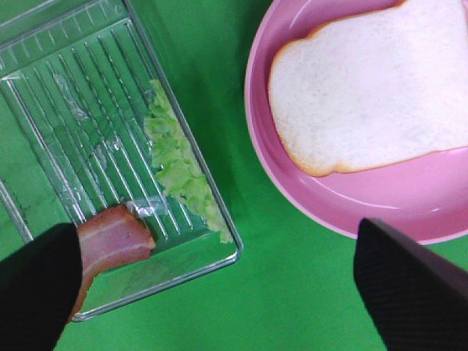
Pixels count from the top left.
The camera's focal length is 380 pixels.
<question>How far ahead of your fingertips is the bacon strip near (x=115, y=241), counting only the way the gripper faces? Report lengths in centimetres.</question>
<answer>15.9 cm</answer>
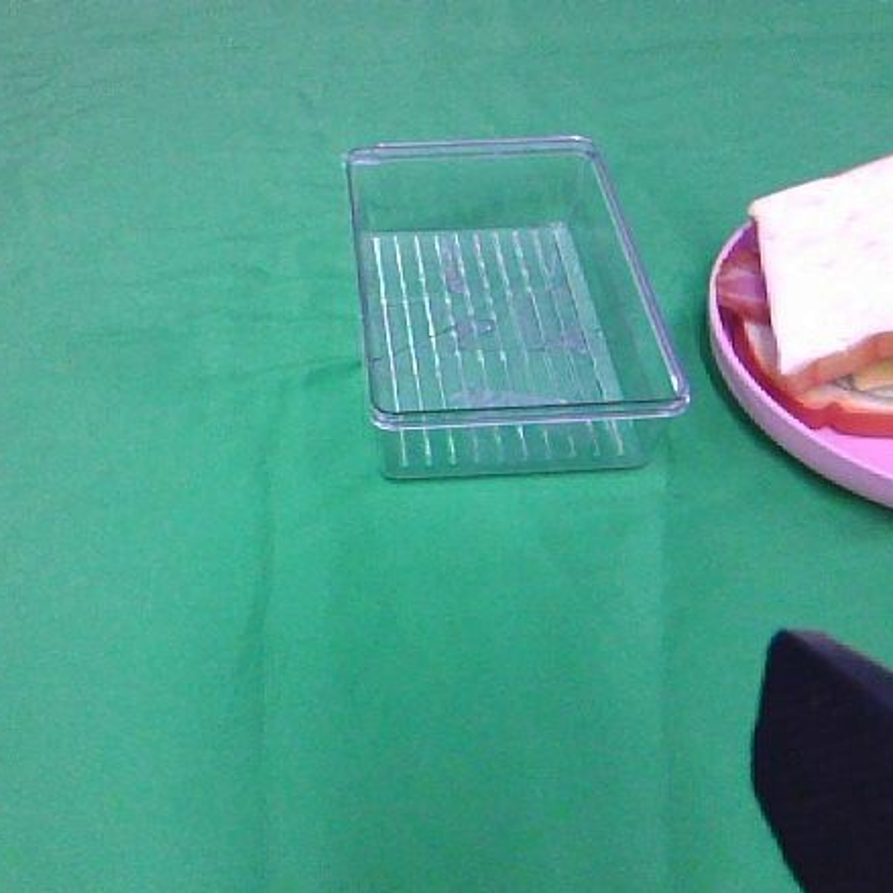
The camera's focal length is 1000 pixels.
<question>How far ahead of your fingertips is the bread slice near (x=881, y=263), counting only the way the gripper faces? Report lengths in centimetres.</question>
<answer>35.1 cm</answer>
